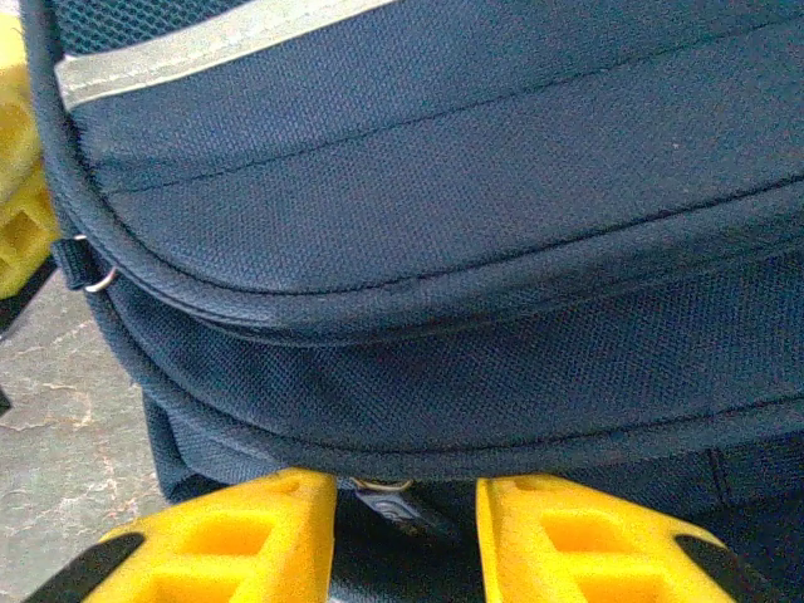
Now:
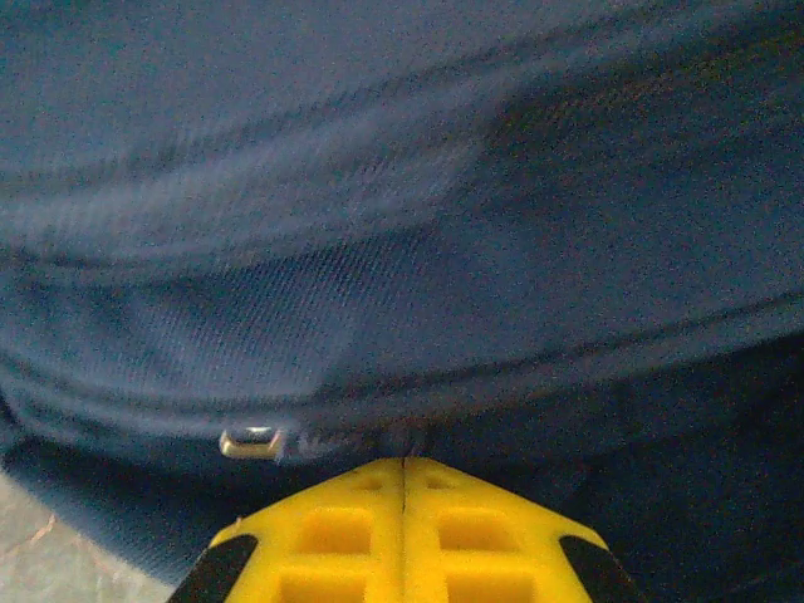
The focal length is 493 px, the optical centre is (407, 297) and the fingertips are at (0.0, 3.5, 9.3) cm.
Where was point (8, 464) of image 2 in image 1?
[172, 494]
